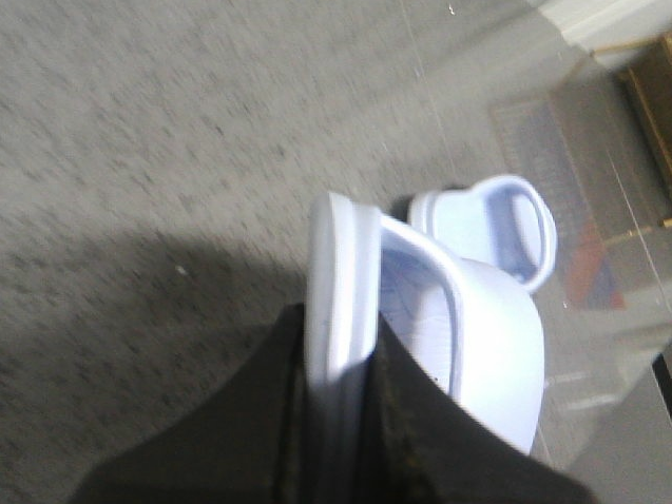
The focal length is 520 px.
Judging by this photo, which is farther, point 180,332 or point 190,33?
point 190,33

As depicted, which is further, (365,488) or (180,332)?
(180,332)

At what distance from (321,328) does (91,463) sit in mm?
121

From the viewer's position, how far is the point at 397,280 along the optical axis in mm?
177

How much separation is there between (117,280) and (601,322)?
594mm

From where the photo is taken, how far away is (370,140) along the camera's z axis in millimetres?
372

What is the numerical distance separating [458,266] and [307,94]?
0.212 meters

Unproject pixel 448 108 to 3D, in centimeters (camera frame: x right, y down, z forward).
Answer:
(10.9, -13.9, 49.6)

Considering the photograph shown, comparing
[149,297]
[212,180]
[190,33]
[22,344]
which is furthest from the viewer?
[190,33]

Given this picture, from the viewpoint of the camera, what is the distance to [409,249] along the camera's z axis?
155 mm

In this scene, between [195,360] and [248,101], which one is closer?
[195,360]

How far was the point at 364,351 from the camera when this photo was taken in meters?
0.104

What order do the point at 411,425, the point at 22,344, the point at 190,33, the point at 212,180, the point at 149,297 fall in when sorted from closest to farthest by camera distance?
the point at 411,425
the point at 22,344
the point at 149,297
the point at 212,180
the point at 190,33

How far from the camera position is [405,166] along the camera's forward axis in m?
0.397

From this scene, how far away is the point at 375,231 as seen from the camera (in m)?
0.118

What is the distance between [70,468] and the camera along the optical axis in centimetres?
17.3

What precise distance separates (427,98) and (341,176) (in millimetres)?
183

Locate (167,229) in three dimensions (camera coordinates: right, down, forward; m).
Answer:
(-0.074, -0.010, 0.226)

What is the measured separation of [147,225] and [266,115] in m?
0.110

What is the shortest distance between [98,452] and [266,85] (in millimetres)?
212

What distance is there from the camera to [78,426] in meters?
0.178

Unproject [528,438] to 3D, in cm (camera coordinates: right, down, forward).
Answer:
(6.4, 6.2, 17.6)

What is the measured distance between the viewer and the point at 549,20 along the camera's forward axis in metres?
0.982
